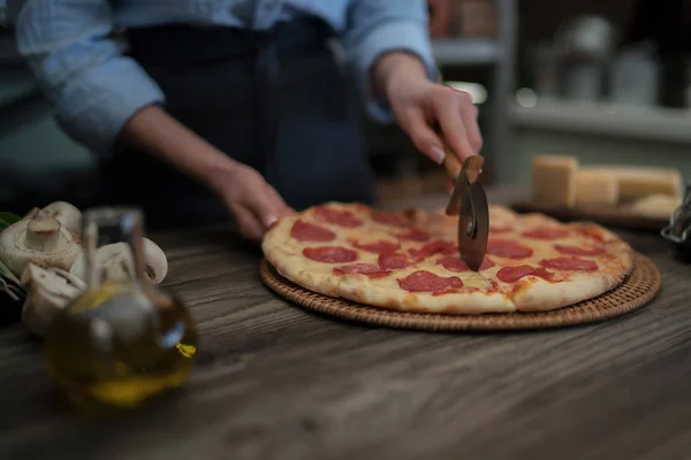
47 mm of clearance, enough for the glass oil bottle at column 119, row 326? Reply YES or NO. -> NO
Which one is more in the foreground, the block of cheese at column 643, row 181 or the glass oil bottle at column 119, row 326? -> the glass oil bottle
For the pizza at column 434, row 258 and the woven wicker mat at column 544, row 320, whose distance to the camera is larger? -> the pizza
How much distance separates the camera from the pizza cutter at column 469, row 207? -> 992 mm
